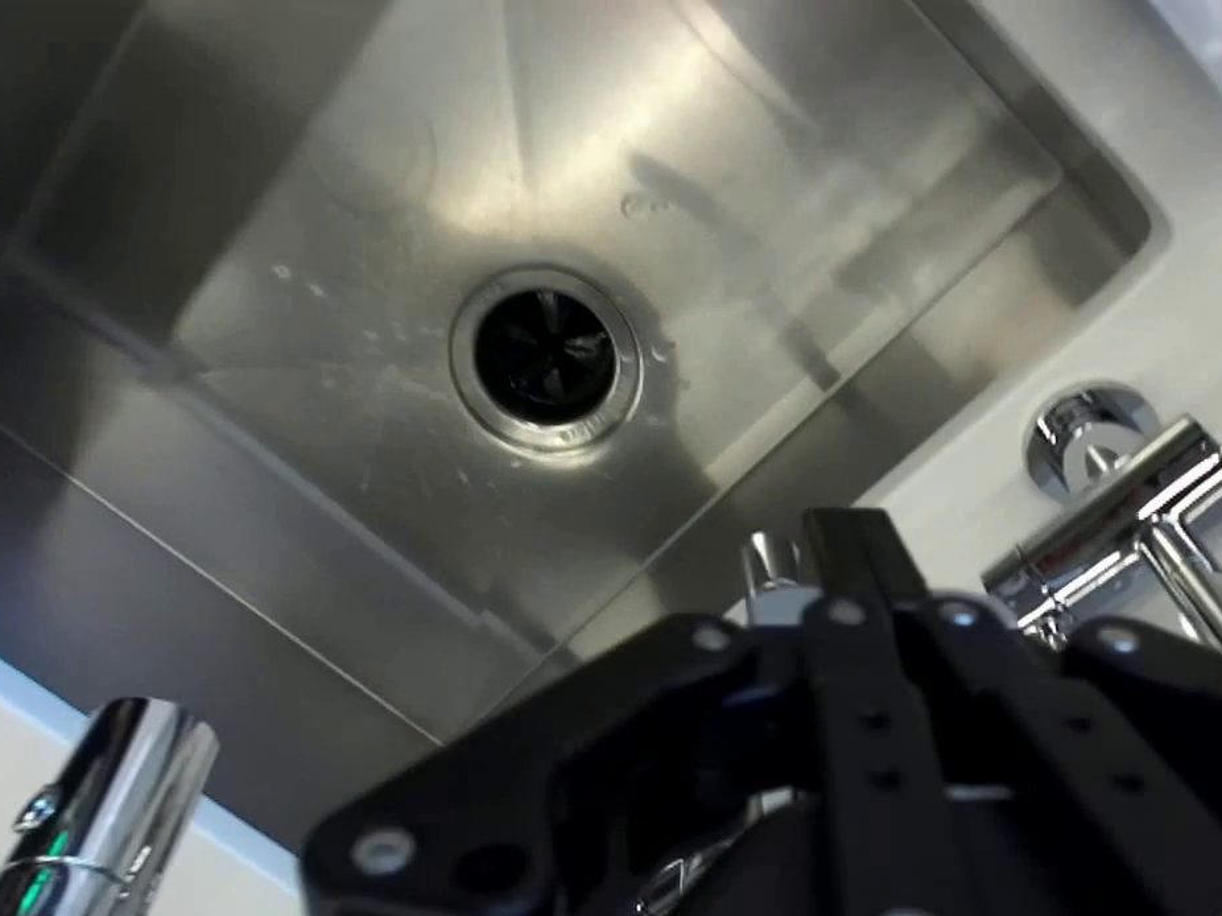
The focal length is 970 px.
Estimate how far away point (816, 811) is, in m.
0.088
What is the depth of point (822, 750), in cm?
9.3
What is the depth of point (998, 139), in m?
0.513
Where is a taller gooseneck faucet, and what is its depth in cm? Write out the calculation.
Pixel: (99, 817)
Edges: (25, 807), (163, 872)
Apparent size = sqrt((163 - 25)^2 + (872 - 807)^2) = 153 px
Actual size: about 3.0 cm
Distance from the camera = focal length * actual size / apparent size = 970 * 3.0 / 153 = 19.0 cm
